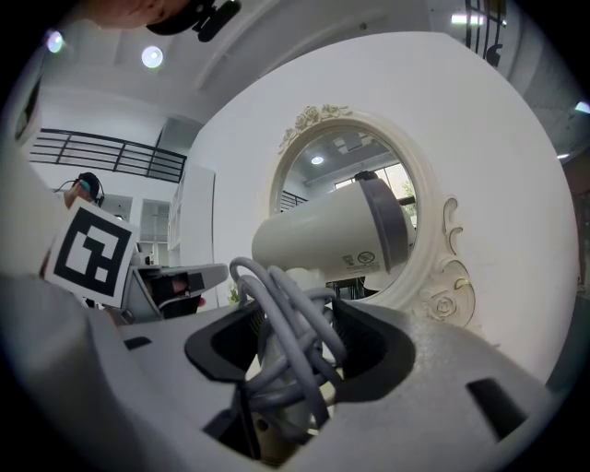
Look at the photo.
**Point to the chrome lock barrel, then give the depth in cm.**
chrome lock barrel not found

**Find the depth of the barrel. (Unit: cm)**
about 9.8 cm

